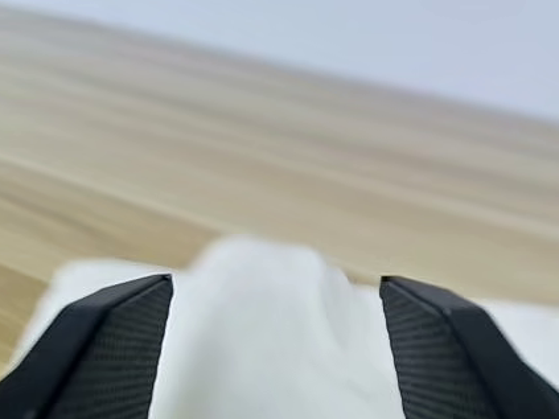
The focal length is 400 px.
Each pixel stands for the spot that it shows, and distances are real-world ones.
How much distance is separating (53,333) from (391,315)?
71 mm

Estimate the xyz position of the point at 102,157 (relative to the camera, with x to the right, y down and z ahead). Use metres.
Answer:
(-0.123, -0.035, 0.277)

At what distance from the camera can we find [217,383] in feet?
0.50

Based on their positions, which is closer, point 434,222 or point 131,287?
point 131,287

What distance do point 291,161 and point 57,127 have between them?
0.18 m

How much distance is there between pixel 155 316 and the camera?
0.298 feet

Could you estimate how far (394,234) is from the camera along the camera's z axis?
0.25 meters

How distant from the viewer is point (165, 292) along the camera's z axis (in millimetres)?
96

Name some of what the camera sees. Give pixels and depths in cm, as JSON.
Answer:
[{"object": "T-shirt", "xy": [263, 399], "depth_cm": 15.0}]

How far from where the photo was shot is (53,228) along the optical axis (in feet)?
0.69

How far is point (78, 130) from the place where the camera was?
1.007 feet

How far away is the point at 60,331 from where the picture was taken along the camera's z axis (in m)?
0.06

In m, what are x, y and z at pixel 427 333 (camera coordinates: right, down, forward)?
(0.028, 0.024, 0.075)

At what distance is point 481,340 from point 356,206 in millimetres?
208

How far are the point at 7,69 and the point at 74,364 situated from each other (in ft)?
1.43

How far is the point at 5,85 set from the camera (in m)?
0.36

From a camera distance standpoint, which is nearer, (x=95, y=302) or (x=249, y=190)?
(x=95, y=302)

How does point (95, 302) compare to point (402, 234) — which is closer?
point (95, 302)
